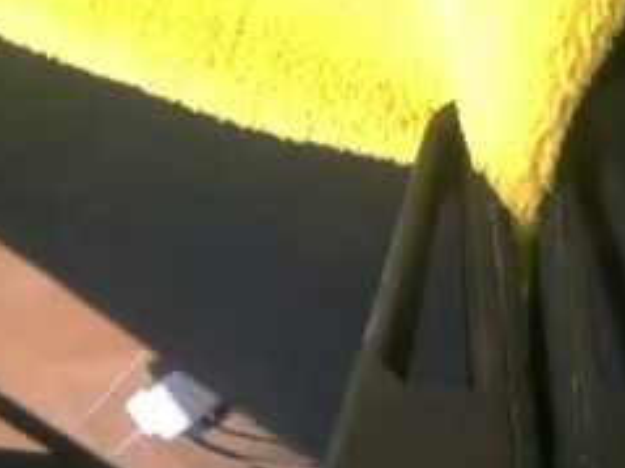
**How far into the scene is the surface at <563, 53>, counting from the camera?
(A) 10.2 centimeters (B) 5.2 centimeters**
(A)

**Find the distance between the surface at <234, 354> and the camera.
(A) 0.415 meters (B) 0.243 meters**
(B)

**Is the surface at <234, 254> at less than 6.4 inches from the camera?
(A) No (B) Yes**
(A)

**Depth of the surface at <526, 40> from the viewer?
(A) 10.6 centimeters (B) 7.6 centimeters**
(A)

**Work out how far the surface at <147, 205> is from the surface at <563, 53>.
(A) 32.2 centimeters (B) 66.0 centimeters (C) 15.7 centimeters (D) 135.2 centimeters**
(C)

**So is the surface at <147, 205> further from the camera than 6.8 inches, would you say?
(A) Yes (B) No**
(A)

